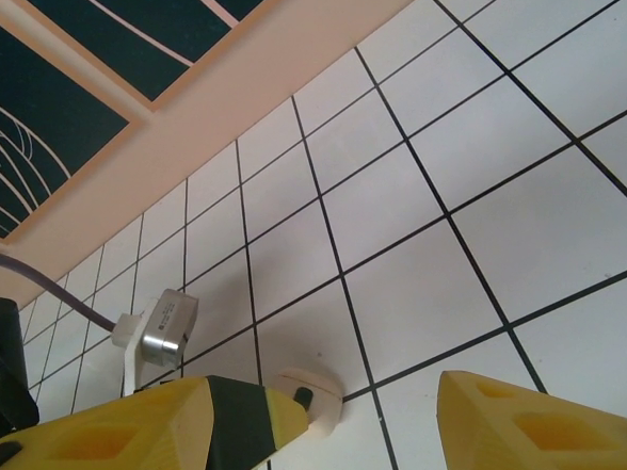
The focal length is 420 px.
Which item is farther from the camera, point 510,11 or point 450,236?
point 510,11

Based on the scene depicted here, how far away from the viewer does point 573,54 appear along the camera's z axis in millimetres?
328

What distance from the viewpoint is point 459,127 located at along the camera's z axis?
14.26 inches

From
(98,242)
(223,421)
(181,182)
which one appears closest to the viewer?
(223,421)

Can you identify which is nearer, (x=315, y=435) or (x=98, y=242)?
(x=315, y=435)

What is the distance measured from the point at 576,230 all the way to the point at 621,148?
0.209 feet

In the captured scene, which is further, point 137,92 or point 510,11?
point 137,92

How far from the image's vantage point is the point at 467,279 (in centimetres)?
29.2

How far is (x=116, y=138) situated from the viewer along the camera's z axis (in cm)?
56.0

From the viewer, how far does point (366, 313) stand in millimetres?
327

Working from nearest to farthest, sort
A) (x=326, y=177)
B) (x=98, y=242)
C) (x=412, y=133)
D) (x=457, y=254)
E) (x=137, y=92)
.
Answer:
(x=457, y=254) → (x=412, y=133) → (x=326, y=177) → (x=137, y=92) → (x=98, y=242)

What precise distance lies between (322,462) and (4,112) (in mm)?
539

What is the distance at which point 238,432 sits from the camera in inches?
8.45

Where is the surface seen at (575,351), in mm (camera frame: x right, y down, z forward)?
(147, 65, 233)

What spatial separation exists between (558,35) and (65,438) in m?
0.42

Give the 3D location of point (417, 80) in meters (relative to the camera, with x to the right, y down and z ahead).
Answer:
(0.104, -0.155, 0.422)

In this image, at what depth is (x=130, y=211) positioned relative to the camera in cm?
65.6

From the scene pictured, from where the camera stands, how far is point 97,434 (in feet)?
0.23

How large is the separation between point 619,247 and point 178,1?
1.531ft

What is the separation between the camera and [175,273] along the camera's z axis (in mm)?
520

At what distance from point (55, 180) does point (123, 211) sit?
0.329ft

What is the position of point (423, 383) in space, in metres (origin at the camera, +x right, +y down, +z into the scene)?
(0.073, 0.098, 0.275)

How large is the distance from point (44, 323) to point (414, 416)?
662mm
